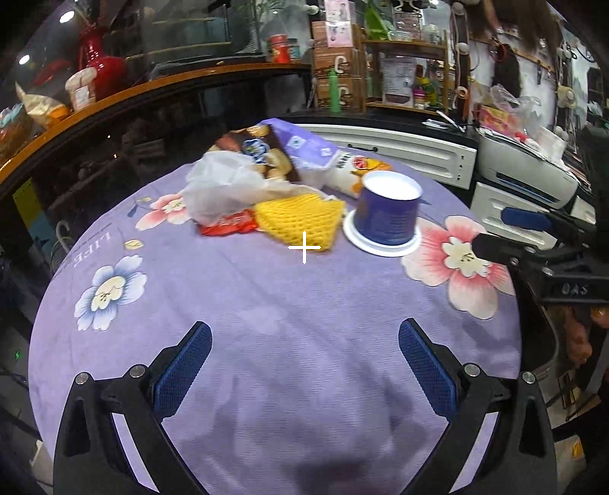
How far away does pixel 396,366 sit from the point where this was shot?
14.3 cm

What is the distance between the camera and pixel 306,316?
18.4 cm

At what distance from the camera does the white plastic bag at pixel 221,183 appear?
23.9 cm

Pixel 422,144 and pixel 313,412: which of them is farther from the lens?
pixel 422,144

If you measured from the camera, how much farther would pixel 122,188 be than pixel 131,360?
98.8 cm

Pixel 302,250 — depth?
24.6 cm

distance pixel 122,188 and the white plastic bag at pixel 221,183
147.8 cm

